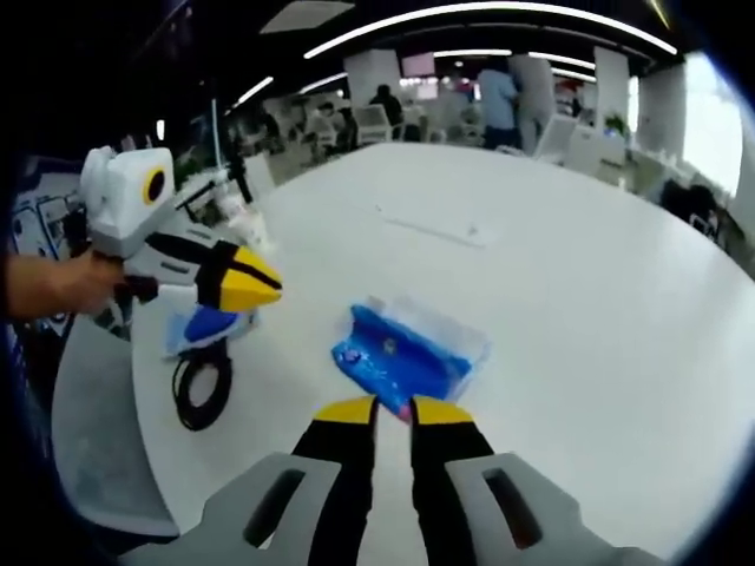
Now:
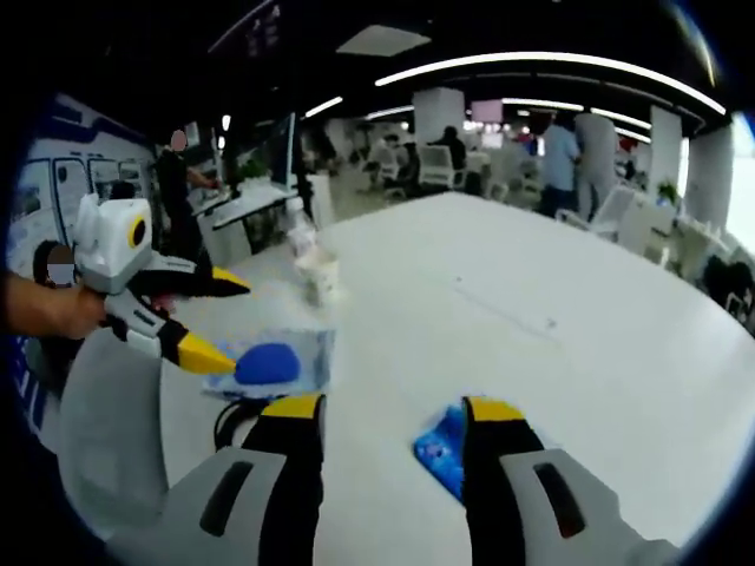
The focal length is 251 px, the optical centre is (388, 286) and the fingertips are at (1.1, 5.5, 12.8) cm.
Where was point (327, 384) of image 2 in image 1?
[257, 318]
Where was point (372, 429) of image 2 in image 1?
[296, 347]
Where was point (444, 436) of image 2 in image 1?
[361, 341]
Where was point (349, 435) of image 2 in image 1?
[277, 357]
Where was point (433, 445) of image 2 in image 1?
[350, 350]
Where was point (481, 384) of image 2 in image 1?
[403, 290]
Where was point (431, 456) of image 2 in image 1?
[349, 362]
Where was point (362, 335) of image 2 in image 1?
[289, 272]
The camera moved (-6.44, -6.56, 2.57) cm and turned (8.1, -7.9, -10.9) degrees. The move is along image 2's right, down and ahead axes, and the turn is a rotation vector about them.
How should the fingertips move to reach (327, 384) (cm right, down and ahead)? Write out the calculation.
In image 1: (257, 318)
Lens distortion: too large to triangulate
Depth ≈ 29.7 cm
Right of the camera ≈ -7.8 cm
Down from the camera ≈ 12.5 cm
Offset = (right, down, depth) − fingertips = (-7.8, 12.5, 29.7) − (1.1, 5.5, 12.8) = (-8.9, 7.0, 16.9) cm
Would closing now pinch that exact spot? no
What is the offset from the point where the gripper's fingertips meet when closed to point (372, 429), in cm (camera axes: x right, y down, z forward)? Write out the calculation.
In image 1: (296, 347)
Lens distortion: too large to triangulate
Depth ≈ 24.3 cm
Right of the camera ≈ -1.8 cm
Down from the camera ≈ 15.7 cm
Offset = (right, down, depth) − fingertips = (-1.8, 15.7, 24.3) − (1.1, 5.5, 12.8) = (-2.9, 10.2, 11.5) cm
Would closing now pinch that exact spot? no
